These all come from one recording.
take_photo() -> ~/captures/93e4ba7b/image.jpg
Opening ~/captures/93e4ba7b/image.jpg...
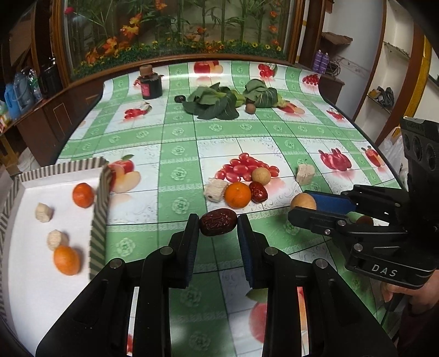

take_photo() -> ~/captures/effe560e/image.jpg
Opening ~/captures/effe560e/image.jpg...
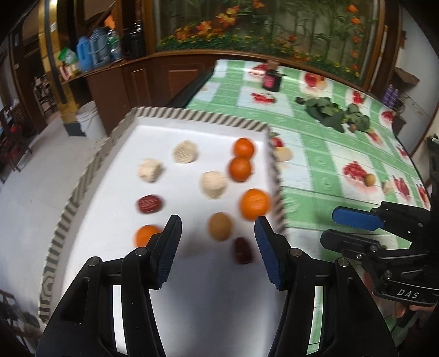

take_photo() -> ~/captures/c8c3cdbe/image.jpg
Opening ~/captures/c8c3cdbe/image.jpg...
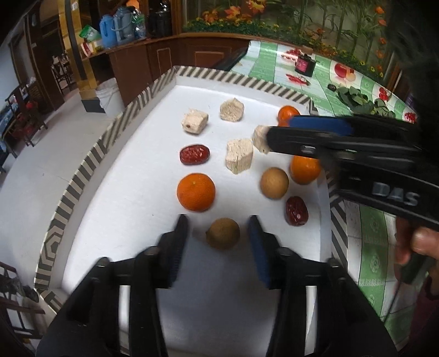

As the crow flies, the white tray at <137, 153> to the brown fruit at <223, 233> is 5 inches.
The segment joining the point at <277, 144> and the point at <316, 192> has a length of 3 inches.
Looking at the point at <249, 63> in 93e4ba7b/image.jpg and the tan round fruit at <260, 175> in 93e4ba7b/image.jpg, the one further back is the point at <249, 63> in 93e4ba7b/image.jpg.
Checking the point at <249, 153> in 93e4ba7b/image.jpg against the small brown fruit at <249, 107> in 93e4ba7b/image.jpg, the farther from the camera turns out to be the small brown fruit at <249, 107> in 93e4ba7b/image.jpg.
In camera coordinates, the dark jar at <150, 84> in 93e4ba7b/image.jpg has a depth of 14 inches.
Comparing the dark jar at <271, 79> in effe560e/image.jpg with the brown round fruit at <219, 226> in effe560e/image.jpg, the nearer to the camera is the brown round fruit.
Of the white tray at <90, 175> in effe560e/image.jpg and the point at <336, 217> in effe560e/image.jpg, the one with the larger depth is the white tray at <90, 175> in effe560e/image.jpg.
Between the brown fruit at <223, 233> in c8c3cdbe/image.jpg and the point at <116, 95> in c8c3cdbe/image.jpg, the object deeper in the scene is the point at <116, 95> in c8c3cdbe/image.jpg.
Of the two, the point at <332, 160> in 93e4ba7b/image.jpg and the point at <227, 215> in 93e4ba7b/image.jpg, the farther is the point at <332, 160> in 93e4ba7b/image.jpg.
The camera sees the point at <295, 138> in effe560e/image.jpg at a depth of 11 inches.
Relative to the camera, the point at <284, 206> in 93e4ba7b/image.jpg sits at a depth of 8 inches.
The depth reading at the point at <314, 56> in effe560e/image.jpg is 35 inches.
